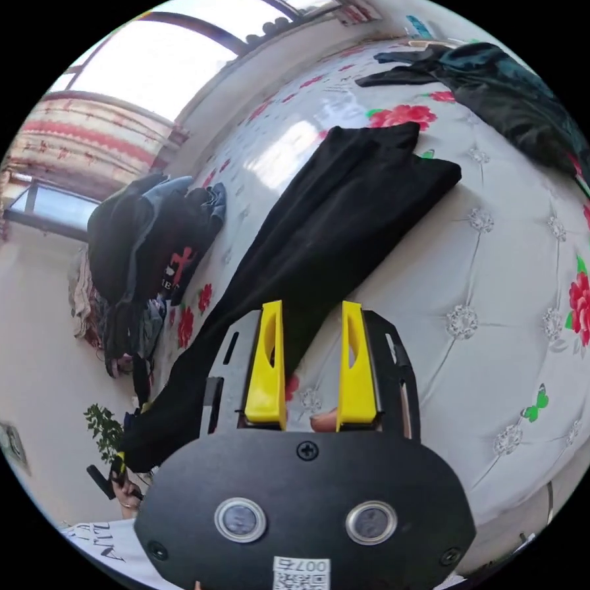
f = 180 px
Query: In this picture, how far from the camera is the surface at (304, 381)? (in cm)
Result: 25.9
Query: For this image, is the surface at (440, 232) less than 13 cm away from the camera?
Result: No.
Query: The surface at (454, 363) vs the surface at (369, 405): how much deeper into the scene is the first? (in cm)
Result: 8.8
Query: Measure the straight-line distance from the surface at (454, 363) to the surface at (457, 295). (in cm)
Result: 7.5
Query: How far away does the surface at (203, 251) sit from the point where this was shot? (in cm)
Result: 61.1
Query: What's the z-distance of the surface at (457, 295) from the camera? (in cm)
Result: 16.1
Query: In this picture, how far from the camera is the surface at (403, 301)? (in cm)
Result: 20.1
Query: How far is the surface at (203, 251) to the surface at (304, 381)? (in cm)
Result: 56.7
